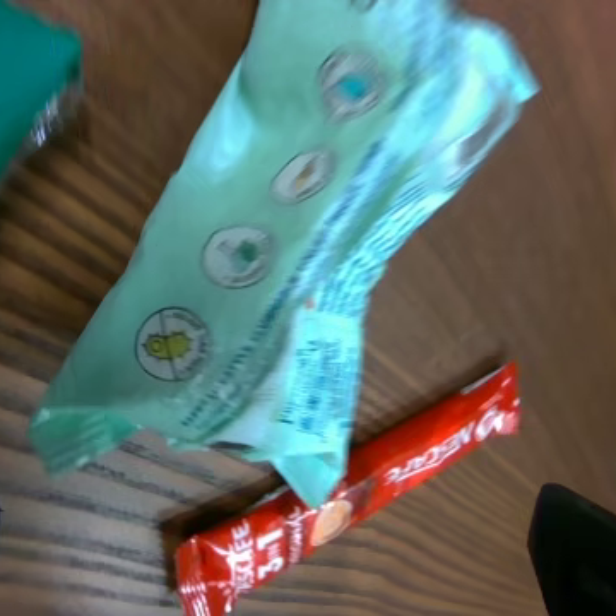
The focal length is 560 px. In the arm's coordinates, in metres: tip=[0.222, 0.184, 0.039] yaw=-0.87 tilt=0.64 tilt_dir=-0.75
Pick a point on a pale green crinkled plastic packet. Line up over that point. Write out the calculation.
Pale green crinkled plastic packet: at (377, 91)
Spot straight below the gripper: (210, 460)
Offset right in the image ≈ 0.033 m
Offset up in the image ≈ 0.067 m
Image right, in the arm's axes = (cos(yaw), sin(yaw)) = (cos(-0.87), sin(-0.87)) = (0.645, -0.764)
Image up, in the arm's axes = (-sin(yaw), cos(yaw)) = (0.764, 0.645)
Move = offset right × image right + offset up × image up = 0.033 × (0.645, -0.764) + 0.067 × (0.764, 0.645) = (0.072, 0.018) m
Goal = tip + move = (0.222, 0.184) + (0.072, 0.018) = (0.294, 0.202) m
Length of the move = √(0.072² + 0.018²) = 0.074 m
Lined up already (within 0.02 m)? 0.074 ≥ 0.02, so no
